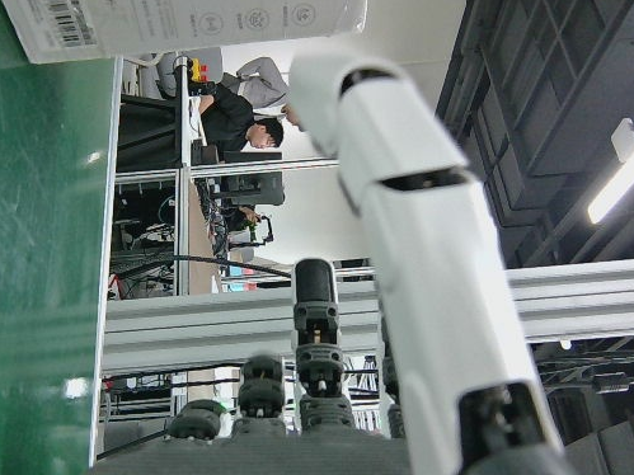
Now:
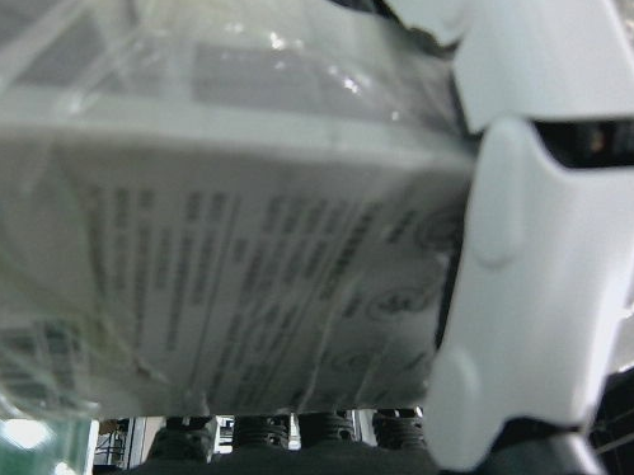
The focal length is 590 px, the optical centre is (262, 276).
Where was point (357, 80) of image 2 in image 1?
out of view
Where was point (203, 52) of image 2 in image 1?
out of view
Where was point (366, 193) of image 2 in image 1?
out of view
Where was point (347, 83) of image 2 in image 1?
out of view
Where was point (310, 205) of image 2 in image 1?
out of view
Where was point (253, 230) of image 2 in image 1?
out of view
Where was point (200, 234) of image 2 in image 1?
out of view
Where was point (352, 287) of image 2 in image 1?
out of view
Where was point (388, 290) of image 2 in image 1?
out of view
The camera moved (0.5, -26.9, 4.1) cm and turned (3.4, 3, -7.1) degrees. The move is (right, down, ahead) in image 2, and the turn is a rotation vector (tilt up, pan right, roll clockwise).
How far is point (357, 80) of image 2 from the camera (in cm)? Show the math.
Match in image 1: out of view, so can't triangulate
Estimated depth: about 14.0 cm
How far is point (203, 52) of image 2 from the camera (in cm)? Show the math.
Match in image 1: out of view, so can't triangulate
Estimated depth: about 13.7 cm
